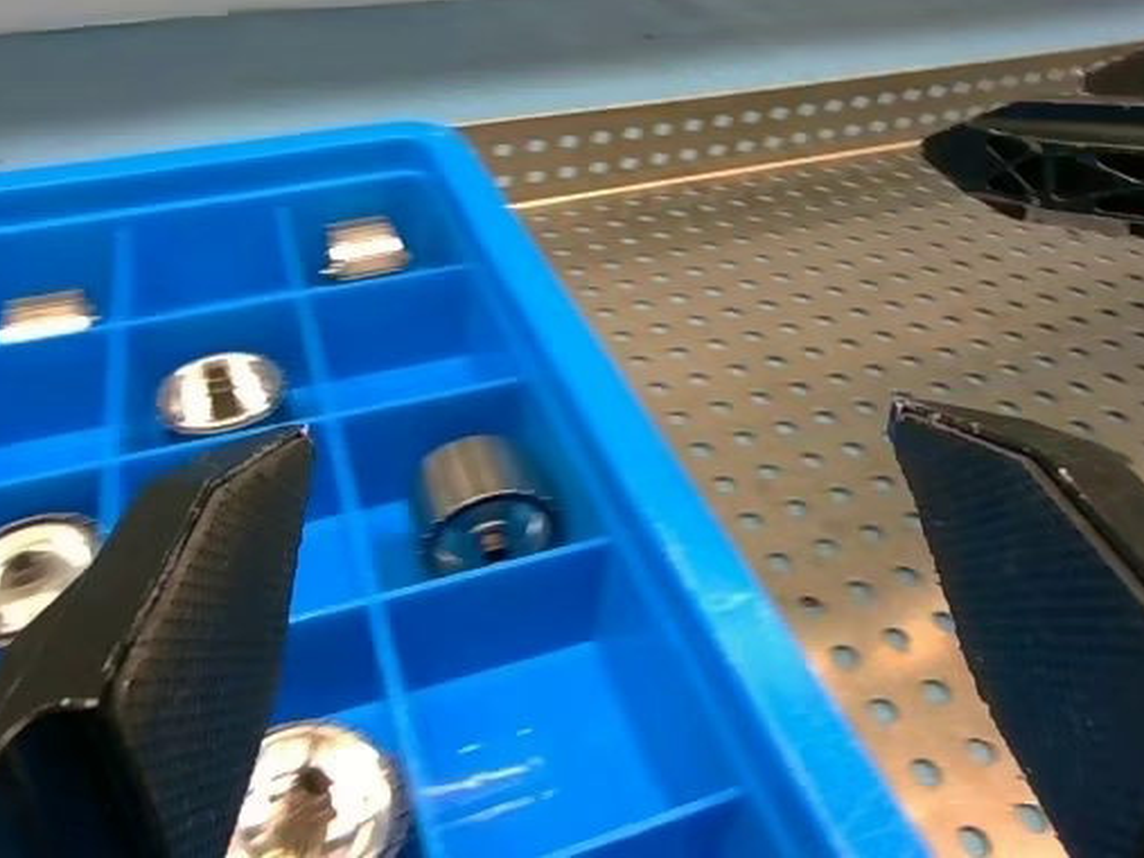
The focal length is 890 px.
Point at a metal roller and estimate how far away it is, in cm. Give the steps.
Pixel: (484, 513)
Endpoints: (416, 515), (536, 486)
Size in pixels = √((536 − 416)² + (515 − 486)²) = 123 px
Actual size ≈ 2.8 cm
Depth = focal length × actual size / size in pixels = 890 × 2.8 / 123 = 20.3 cm
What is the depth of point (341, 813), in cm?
15.5
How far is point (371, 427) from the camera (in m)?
0.219
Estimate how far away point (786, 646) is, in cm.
14.6
